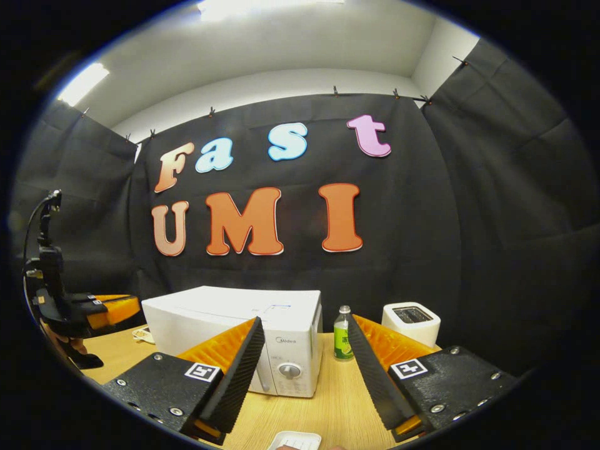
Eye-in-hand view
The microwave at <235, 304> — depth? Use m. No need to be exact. 0.43 metres
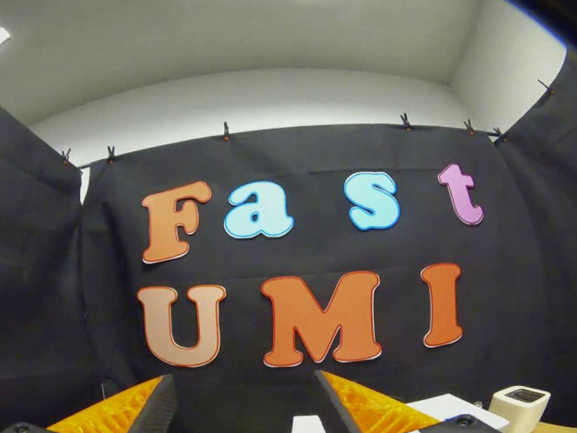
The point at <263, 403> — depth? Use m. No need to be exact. 0.67 metres
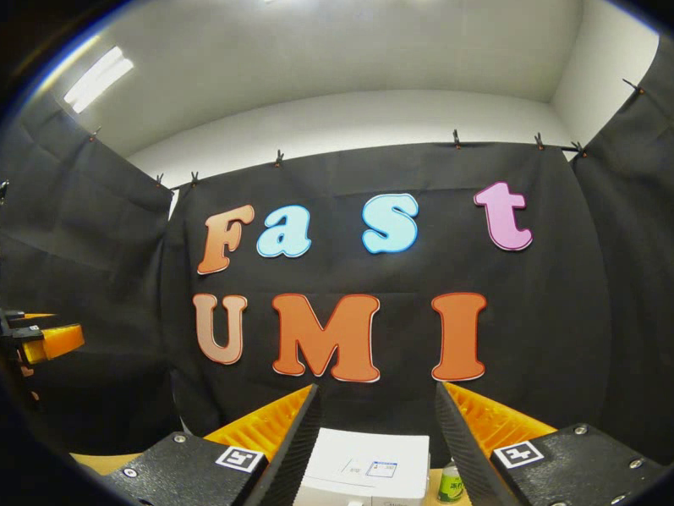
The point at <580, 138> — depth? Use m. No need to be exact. 1.12 metres
